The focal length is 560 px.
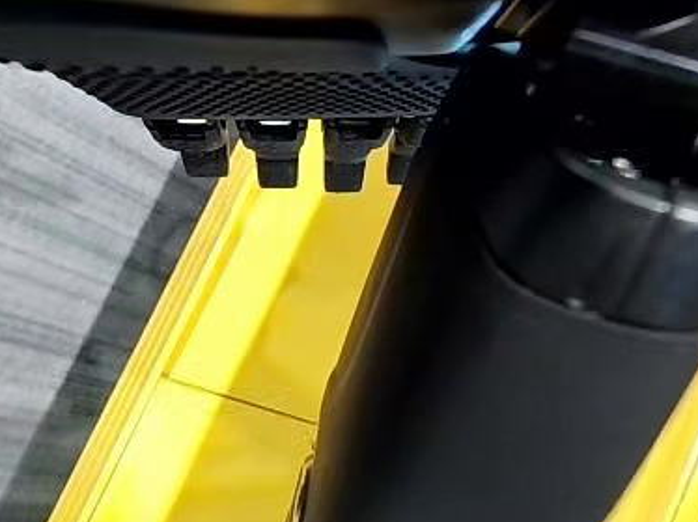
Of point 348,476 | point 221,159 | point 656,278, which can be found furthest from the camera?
point 221,159

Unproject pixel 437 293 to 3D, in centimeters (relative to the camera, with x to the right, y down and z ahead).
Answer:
(0.9, 0.3, 5.7)

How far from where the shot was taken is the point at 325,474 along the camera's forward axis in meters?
0.082

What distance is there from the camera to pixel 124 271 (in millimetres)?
639

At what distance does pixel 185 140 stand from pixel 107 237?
549 mm

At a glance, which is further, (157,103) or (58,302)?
(58,302)

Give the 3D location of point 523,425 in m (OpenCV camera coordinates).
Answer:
(0.018, 0.017, 0.060)

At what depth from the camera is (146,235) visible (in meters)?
0.647

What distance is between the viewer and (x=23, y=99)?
525 mm

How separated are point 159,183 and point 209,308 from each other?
20.4 centimetres

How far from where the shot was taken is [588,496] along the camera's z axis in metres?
0.068

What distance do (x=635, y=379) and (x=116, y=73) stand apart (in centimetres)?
6.8

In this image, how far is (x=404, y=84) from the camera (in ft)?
0.244

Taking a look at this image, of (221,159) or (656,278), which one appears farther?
(221,159)

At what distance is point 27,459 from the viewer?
61.3 cm

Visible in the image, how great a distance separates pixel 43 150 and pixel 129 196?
10.2 cm

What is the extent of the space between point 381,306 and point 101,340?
2.126 feet

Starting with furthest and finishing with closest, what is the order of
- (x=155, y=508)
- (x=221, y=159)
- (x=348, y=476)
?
(x=155, y=508)
(x=221, y=159)
(x=348, y=476)

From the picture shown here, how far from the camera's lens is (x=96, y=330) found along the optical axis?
24.94 inches

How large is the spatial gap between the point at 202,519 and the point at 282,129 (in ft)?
1.841

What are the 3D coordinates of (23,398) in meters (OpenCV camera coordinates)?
(-0.348, 0.147, 0.595)

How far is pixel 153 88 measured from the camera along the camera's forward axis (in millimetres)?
76
